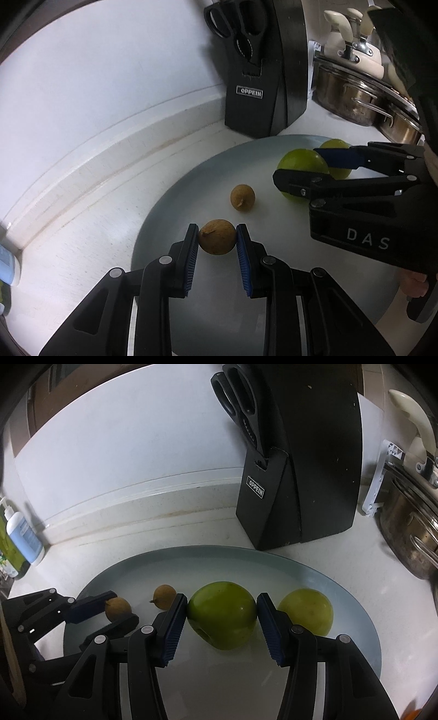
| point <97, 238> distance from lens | 6 in. |
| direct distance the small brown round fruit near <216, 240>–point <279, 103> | 8 in. |
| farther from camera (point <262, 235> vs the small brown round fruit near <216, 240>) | Point <262, 235>. |
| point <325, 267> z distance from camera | 4 in. |
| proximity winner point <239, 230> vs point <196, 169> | Point <239, 230>. |
